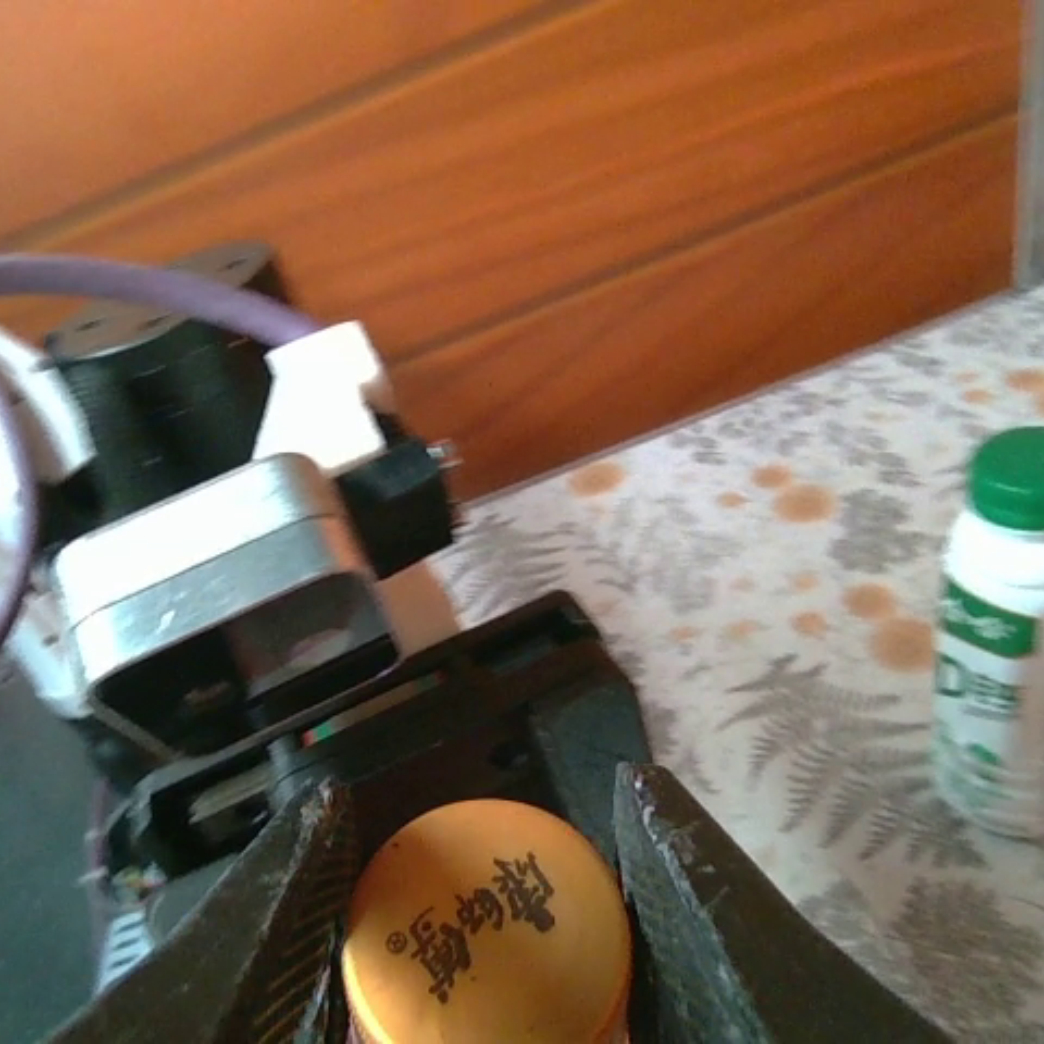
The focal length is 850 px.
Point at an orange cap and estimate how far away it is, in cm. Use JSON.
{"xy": [488, 936], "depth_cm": 7.9}
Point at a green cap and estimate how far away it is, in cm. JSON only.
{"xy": [1034, 473], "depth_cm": 29.0}
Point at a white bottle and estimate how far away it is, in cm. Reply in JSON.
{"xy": [1018, 636], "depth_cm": 31.5}
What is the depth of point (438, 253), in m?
0.69
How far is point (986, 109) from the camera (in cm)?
69.5
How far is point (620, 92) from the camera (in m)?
0.64
